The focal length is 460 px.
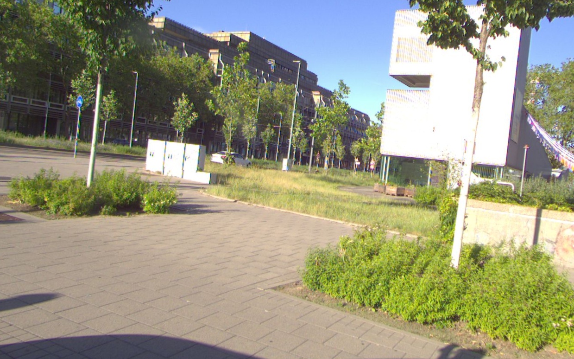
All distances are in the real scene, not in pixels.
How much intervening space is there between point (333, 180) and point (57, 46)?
4797cm

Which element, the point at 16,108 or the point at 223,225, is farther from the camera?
the point at 16,108

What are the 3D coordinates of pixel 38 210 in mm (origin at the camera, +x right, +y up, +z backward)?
(-4191, -509, -8350)

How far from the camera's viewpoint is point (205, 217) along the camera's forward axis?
9.02 metres

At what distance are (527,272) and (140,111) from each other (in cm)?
7169

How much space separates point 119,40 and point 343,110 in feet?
96.6

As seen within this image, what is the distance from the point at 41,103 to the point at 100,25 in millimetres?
68440

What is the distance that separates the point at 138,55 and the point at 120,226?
3603mm

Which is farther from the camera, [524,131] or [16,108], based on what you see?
[16,108]

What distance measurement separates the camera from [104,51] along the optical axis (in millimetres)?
9192

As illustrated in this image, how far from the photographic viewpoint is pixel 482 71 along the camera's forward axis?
5.04 meters

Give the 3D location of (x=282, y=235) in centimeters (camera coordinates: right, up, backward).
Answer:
(-5, -94, -806)

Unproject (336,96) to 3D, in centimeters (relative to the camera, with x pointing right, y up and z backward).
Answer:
(414, 663, -3755)

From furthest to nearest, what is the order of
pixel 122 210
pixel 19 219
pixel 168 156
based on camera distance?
pixel 168 156 > pixel 122 210 > pixel 19 219

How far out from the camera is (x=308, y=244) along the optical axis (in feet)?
24.4

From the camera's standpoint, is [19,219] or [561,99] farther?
[561,99]

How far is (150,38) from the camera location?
9.43 metres

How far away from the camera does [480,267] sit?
18.9 feet

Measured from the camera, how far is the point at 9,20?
54874mm

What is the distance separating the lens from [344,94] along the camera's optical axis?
1478 inches

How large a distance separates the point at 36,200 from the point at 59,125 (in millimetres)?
70540

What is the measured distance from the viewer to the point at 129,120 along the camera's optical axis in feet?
270

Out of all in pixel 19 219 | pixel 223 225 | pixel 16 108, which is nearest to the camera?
pixel 19 219
